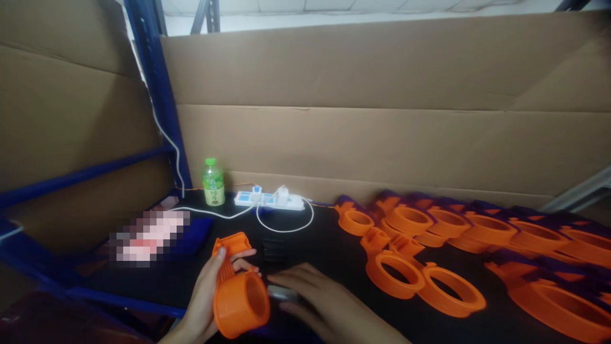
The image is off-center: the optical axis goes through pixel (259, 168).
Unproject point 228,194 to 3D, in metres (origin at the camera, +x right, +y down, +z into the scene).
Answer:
(-0.112, 0.126, 0.558)

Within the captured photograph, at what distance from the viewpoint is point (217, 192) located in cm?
47.4

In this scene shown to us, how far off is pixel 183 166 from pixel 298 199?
1.411 ft

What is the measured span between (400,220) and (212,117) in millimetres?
611

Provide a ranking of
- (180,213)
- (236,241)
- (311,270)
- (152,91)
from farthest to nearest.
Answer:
(180,213) > (152,91) > (236,241) > (311,270)

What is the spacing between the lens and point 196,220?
1.395 feet

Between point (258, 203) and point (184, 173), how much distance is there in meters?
0.305

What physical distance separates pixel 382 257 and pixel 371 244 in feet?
0.270

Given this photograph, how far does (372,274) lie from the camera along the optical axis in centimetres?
29.7

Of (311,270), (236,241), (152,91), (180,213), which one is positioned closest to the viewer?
(311,270)

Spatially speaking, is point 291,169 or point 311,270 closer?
point 311,270

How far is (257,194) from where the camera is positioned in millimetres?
531

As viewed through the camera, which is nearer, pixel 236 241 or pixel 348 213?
pixel 236 241

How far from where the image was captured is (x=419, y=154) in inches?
16.66

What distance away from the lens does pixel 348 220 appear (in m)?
0.425

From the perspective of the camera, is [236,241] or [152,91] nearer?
[236,241]

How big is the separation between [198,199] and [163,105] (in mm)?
417

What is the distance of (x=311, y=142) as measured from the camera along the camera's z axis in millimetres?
438

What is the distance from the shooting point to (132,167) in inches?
17.18

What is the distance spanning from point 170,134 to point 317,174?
48.0 centimetres

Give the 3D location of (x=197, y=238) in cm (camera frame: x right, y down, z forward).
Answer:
(-14.6, 21.9, 36.3)

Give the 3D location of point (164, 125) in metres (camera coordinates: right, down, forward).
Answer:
(-0.271, -0.164, 0.437)

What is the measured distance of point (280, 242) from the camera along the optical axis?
0.377m
